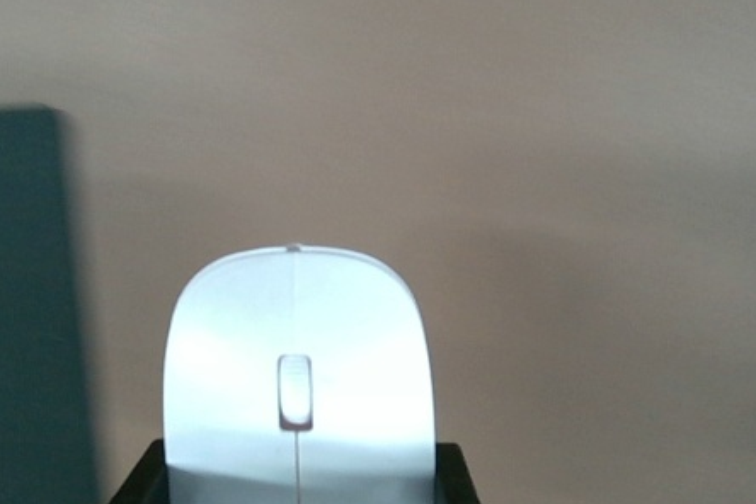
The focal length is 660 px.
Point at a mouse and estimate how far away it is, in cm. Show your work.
Location: (300, 407)
Endpoints: (166, 446), (433, 446)
Size in the image = 433 − 166 = 267 px
Real size ≈ 5.4 cm
Depth = focal length × real size / size in the image = 660 × 5.4 / 267 = 13.3 cm
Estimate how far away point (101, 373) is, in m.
0.310
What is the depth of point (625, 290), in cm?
27.5
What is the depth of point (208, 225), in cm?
29.1
